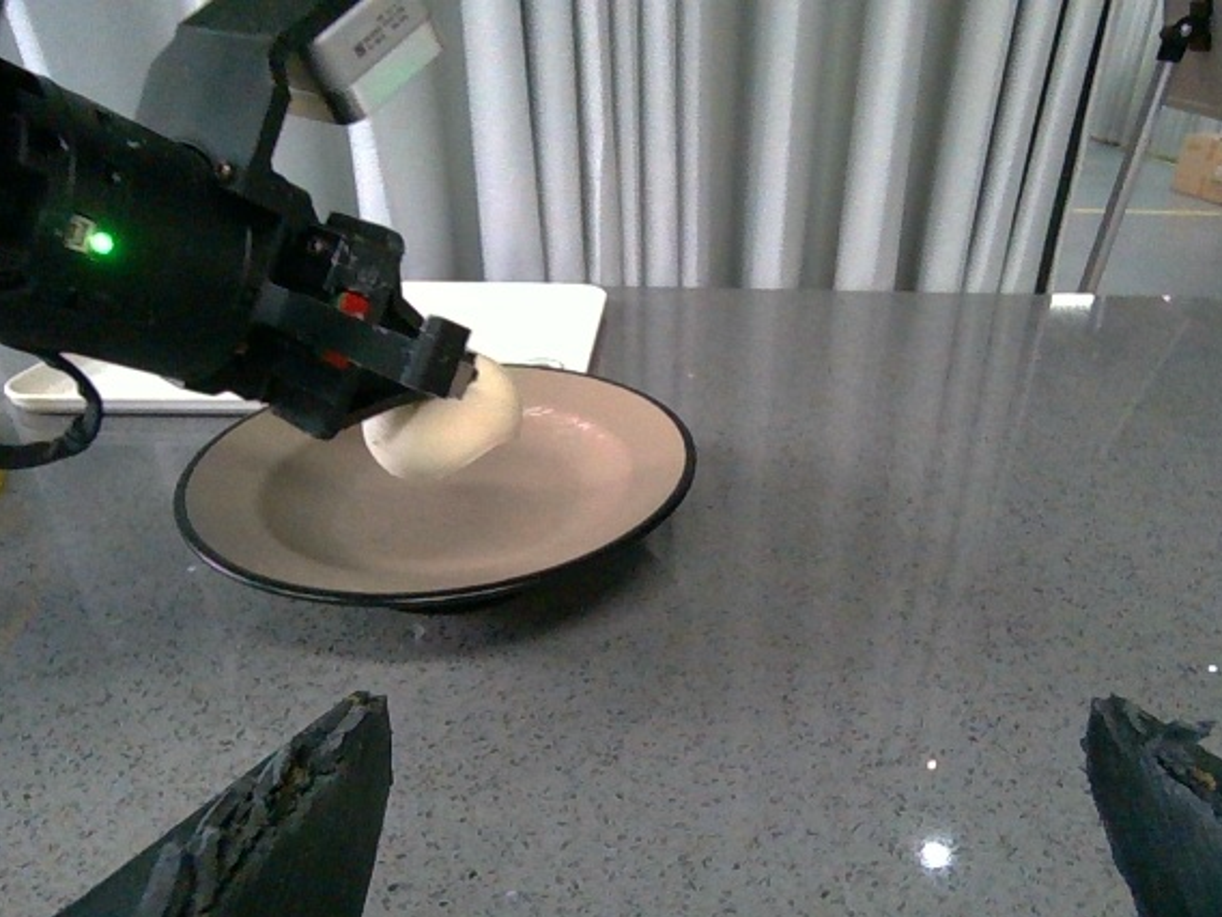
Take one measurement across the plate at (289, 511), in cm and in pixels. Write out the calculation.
Physical size ≈ 20.9 cm
Opposite edges: (188, 542), (693, 448)
Size in the image = √((693 − 188)² + (542 − 448)²) = 514 px
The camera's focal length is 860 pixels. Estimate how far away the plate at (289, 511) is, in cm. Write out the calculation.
Distance from the camera = focal length × physical size ÷ size in the image = 860 × 20.9 ÷ 514 = 35.0 cm
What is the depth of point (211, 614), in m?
0.36
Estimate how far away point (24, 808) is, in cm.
27.1
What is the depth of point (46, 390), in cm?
55.2
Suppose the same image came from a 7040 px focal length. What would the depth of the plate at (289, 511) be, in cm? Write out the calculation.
Distance from the camera = focal length × physical size ÷ size in the image = 7040 × 20.9 ÷ 514 = 286.3 cm
